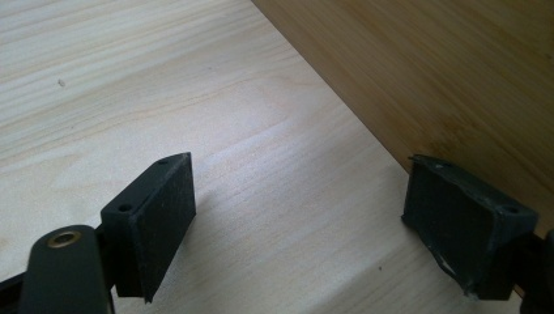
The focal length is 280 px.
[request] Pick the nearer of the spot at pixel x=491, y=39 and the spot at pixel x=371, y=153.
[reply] The spot at pixel x=491, y=39.
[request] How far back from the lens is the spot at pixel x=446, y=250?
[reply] 3.4 in.
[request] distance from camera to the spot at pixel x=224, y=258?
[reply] 5.1 in.
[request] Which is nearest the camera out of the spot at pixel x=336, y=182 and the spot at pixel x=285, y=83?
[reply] The spot at pixel x=336, y=182.
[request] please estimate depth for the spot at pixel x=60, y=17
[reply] 8.0 in.
